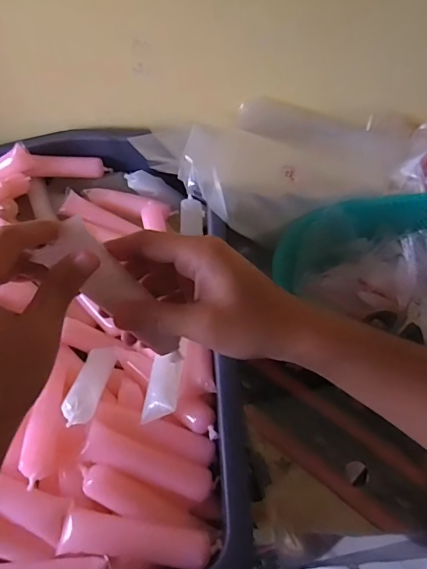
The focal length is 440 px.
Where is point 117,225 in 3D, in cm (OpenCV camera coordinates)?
(-11.6, -7.1, 53.0)

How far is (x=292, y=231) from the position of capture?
0.505m

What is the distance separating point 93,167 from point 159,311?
379 mm

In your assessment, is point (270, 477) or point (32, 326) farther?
point (270, 477)

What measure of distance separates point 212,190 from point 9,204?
0.255 m

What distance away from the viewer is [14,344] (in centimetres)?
23.6

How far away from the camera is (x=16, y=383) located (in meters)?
0.241

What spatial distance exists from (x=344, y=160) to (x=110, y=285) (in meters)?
0.367

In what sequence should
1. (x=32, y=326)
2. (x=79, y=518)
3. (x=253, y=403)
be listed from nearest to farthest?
(x=32, y=326), (x=79, y=518), (x=253, y=403)

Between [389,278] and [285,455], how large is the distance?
245 millimetres

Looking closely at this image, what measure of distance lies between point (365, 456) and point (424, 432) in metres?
0.183

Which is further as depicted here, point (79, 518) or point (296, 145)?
point (296, 145)

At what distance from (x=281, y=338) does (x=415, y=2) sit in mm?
595

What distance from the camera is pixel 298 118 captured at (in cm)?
52.7

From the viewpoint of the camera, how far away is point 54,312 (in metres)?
0.245

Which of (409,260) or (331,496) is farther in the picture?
(409,260)

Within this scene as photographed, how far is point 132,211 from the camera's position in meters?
0.543

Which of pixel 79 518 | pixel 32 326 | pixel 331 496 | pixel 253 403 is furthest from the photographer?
pixel 253 403

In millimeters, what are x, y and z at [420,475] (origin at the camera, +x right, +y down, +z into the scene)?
(214, 197, 454)

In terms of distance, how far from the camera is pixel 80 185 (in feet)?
1.922

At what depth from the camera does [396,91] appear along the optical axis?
0.702 m

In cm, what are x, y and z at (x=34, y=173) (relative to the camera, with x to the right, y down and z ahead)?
(-22.4, -13.9, 55.2)

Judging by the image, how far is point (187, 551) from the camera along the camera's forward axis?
1.027 ft
